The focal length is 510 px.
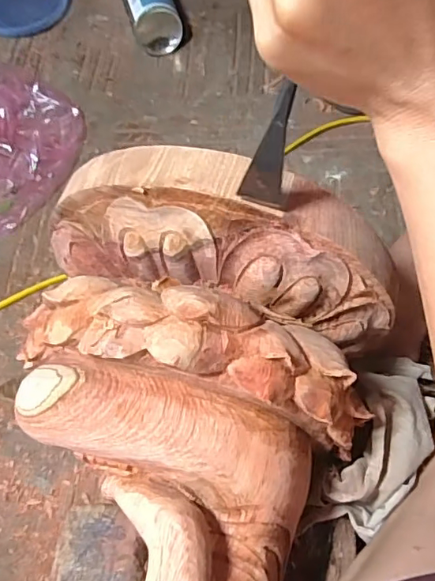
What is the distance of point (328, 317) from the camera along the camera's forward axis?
32.1cm

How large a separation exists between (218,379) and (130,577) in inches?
6.89

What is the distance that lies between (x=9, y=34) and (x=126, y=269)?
62.8 centimetres

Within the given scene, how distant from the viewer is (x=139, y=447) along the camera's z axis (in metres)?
0.262

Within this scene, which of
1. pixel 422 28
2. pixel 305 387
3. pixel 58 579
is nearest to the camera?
pixel 422 28

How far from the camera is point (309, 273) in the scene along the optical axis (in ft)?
0.971

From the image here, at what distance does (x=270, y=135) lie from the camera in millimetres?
242

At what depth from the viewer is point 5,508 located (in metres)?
0.459

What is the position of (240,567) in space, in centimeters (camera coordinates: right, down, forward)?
(1.3, 14.8, 25.9)

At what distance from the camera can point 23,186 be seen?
24.99 inches

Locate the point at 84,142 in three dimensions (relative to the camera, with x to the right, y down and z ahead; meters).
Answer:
(-0.166, -0.181, 0.674)

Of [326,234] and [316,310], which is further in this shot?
[316,310]

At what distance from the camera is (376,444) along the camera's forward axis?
0.344m

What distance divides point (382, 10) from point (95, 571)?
356 millimetres

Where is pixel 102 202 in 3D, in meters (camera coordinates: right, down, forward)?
(-0.067, -0.050, 0.313)

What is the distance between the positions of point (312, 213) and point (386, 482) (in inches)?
7.72

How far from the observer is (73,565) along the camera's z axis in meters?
0.344

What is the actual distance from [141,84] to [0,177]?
8.88 inches

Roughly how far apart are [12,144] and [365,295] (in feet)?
1.706

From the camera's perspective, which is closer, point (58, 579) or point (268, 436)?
point (268, 436)

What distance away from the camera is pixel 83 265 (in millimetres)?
344

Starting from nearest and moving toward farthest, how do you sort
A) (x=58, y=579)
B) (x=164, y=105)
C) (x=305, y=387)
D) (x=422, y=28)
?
(x=422, y=28)
(x=305, y=387)
(x=58, y=579)
(x=164, y=105)

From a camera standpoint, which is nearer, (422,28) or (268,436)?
(422,28)
